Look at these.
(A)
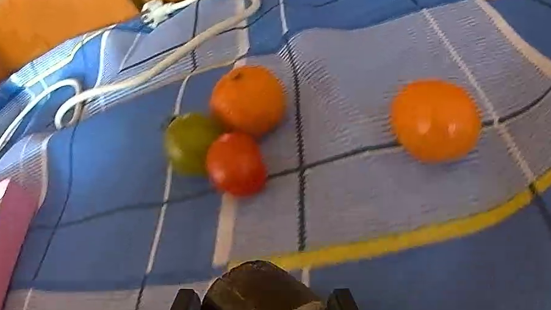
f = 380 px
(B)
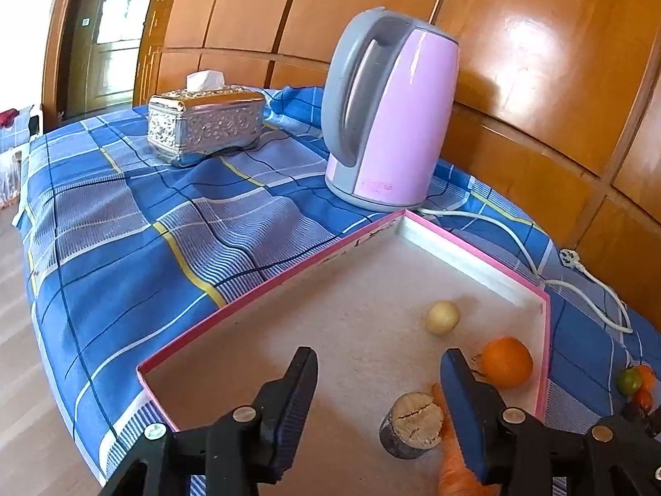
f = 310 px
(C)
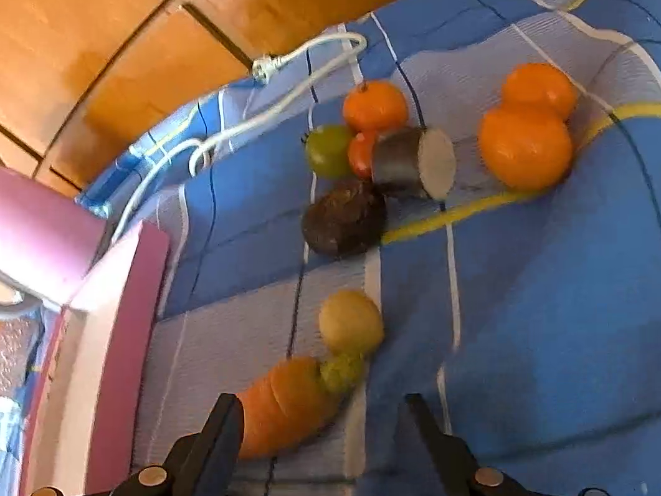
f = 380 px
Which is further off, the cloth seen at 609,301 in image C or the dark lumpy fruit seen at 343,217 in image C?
dark lumpy fruit
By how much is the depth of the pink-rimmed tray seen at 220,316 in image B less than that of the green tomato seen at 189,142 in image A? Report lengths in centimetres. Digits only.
2.8
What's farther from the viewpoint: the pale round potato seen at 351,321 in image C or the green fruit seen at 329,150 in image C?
green fruit
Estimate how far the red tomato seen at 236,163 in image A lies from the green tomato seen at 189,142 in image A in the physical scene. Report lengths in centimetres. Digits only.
3.3
